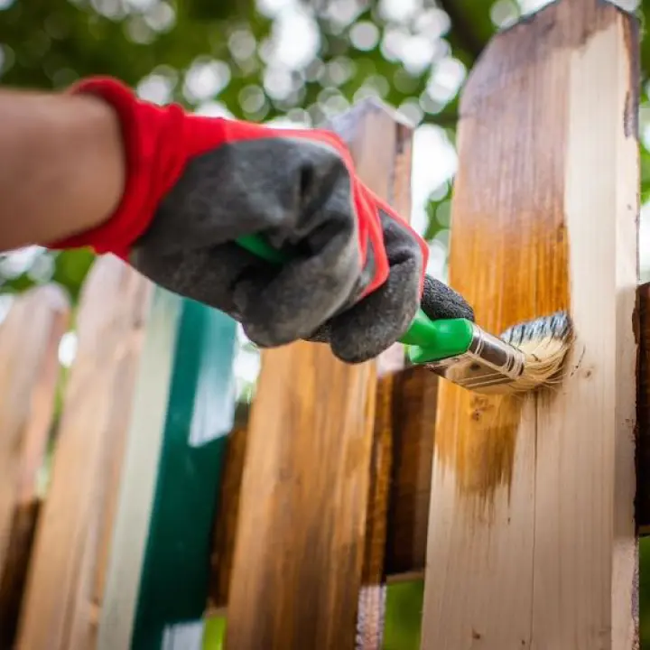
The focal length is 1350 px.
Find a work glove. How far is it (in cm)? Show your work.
Pixel: (278, 205)
Edges: (72, 89), (469, 317)
Apparent span = sqrt((469 - 72)^2 + (317 - 89)^2) = 458 px
True span: about 17.6 cm
Distance = focal length * true span / apparent span = 1350 * 17.6 / 458 = 51.9 cm
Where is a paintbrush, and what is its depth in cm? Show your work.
Pixel: (475, 346)
Edges: (236, 240), (559, 370)
Apparent span = sqrt((559 - 236)^2 + (370 - 240)^2) = 348 px
True span: about 16.2 cm
Distance = focal length * true span / apparent span = 1350 * 16.2 / 348 = 62.8 cm
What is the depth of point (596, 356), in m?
0.63
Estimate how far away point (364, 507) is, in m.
0.71
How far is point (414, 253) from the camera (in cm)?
56.8
